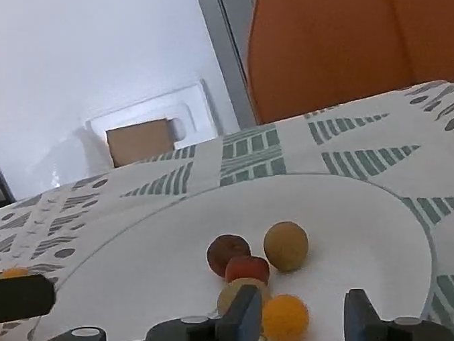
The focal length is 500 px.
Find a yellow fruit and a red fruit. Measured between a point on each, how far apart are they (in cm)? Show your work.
Yellow fruit: at (284, 315), depth ≈ 21.8 cm
Red fruit: at (243, 266), depth ≈ 26.1 cm
Difference in the image plane ≈ 2.7 cm
Depth difference = 26.1 - 21.8 = 4.3 cm
Straight-line distance = √(difference in the image plane² + depth difference²) = √(2.7² + 4.3²) = 5.1 cm
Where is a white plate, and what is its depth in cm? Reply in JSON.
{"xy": [149, 275], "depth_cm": 28.6}
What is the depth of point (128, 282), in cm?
27.9
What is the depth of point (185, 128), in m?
1.710
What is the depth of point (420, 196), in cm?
31.5
